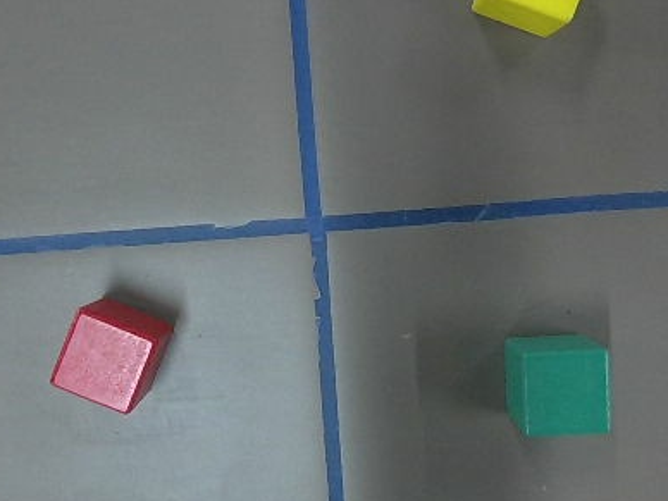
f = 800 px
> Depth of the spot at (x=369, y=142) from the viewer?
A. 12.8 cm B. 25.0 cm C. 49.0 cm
C
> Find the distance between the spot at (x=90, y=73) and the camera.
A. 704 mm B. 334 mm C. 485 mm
C
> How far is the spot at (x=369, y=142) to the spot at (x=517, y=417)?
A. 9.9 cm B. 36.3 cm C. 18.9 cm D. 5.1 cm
C
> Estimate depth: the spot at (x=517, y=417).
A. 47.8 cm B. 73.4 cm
A
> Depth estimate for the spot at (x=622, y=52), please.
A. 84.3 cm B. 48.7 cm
B
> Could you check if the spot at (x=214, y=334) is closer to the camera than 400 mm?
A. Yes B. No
B
